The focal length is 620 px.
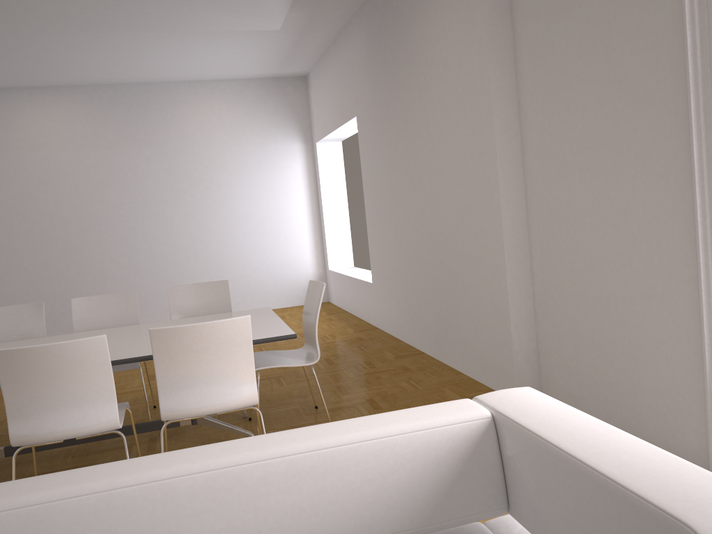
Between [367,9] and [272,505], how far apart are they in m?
5.75

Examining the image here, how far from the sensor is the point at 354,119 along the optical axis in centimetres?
728

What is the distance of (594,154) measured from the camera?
335cm

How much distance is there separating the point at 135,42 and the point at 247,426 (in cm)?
483

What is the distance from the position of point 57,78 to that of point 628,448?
343 inches

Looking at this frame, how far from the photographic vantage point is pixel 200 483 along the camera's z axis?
1346mm

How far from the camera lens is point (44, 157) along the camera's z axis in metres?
8.55

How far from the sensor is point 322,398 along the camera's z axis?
3.87m

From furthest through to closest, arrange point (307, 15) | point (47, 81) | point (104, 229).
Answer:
1. point (104, 229)
2. point (47, 81)
3. point (307, 15)

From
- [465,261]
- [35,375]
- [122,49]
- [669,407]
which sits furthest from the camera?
[122,49]

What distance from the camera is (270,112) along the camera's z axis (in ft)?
30.6

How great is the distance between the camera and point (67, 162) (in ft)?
28.3

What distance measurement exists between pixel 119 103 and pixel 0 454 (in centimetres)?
624

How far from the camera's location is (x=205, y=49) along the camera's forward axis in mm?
7492

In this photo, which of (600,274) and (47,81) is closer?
(600,274)

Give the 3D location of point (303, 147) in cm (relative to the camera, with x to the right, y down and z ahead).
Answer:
(-81, -165, 949)

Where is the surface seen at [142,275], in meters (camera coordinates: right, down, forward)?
(-3.10, 0.31, 8.96)

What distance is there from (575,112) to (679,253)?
1043 millimetres

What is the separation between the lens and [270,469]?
4.54 feet

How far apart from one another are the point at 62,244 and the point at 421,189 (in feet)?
18.8

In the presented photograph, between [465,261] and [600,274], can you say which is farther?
[465,261]

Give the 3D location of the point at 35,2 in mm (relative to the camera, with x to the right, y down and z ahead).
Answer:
(-2617, -2057, 5039)

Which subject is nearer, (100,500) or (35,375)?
(100,500)
